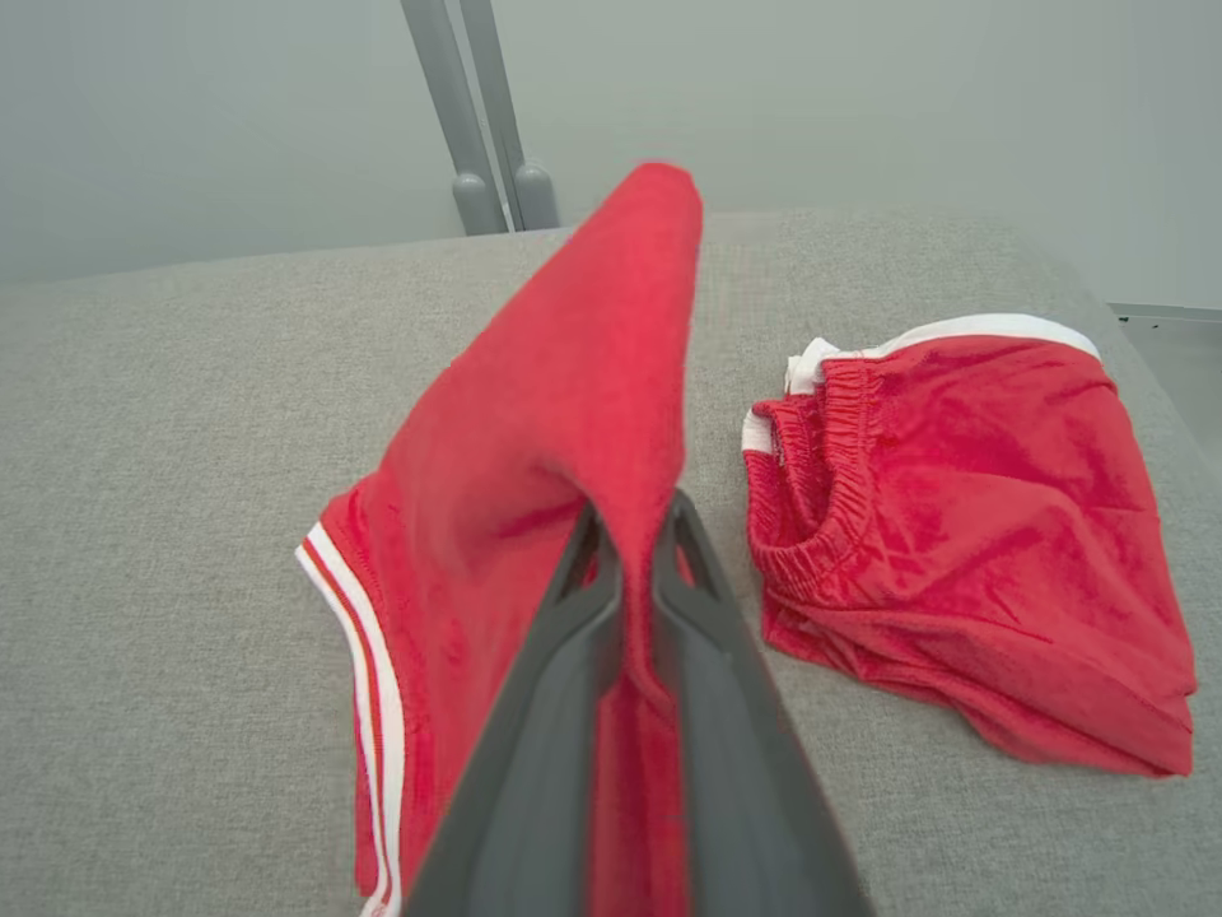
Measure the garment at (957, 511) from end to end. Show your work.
Actual size ≈ 16.3 cm
Endpoints: (929, 326), (992, 742)
Size in pixels = √((992 - 929)² + (742 - 326)²) = 421 px
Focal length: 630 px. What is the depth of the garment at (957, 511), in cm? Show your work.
Distance from the camera = focal length × actual size / size in pixels = 630 × 16.3 / 421 = 24.4 cm
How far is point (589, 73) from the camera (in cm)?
60.4
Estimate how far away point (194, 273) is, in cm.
44.1
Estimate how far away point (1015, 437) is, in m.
0.265
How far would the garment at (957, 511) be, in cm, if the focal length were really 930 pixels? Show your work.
Distance from the camera = focal length × actual size / size in pixels = 930 × 16.3 / 421 = 36.0 cm
